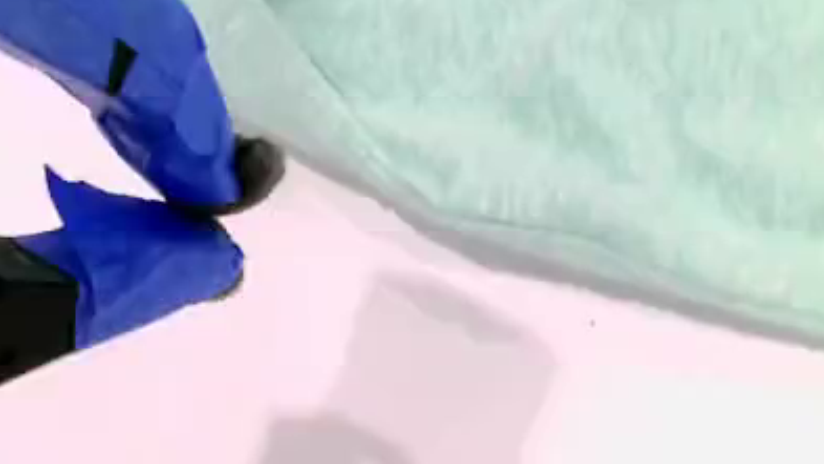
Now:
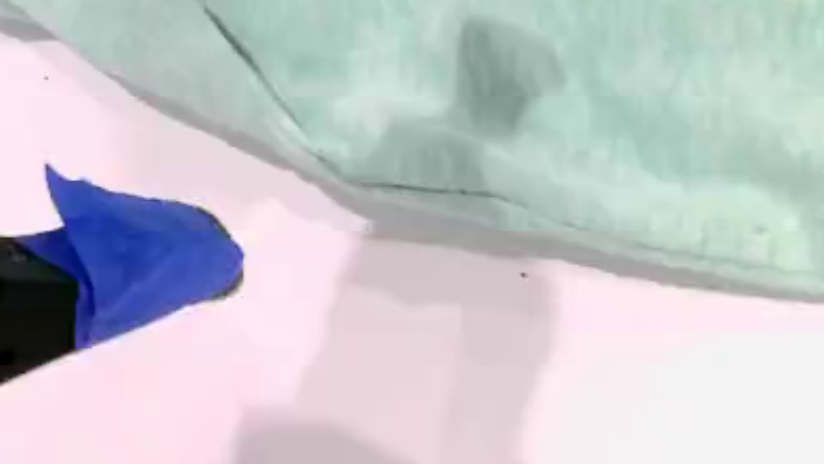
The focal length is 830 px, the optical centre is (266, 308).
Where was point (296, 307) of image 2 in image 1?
[326, 316]
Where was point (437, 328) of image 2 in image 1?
[467, 346]
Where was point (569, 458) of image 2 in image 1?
out of view
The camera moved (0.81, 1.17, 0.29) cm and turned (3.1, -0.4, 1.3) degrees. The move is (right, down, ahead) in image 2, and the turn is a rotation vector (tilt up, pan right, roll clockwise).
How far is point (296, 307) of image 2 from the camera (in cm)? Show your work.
Same point in image 1: (326, 316)
Lens distortion: small
Without the rotation = (326, 316) rotated by (-3.1, 0.4, -1.3) degrees = (333, 360)
Disparity in y = 360 - 307 = 53 px
Pixels from centre = 360 - 308 = 52 px
Depth = (focal length × move down - pixels from centre × move ahead) / disparity = (830 × 1.17 - 52 × 0.29) / 53 = (971.1 - 15.08) / 53 = 956.02 / 53 = 18.0 cm
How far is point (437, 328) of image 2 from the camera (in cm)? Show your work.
Same point in image 1: (467, 346)
Lens distortion: small
Without the rotation = (467, 346) rotated by (-3.1, 0.4, -1.3) degrees = (475, 387)
Disparity in y = 387 - 328 = 59 px
Pixels from centre = 387 - 308 = 79 px
Depth = (focal length × move down - pixels from centre × move ahead) / disparity = (830 × 1.17 - 79 × 0.29) / 59 = (971.1 - 22.91) / 59 = 948.19 / 59 = 16.1 cm
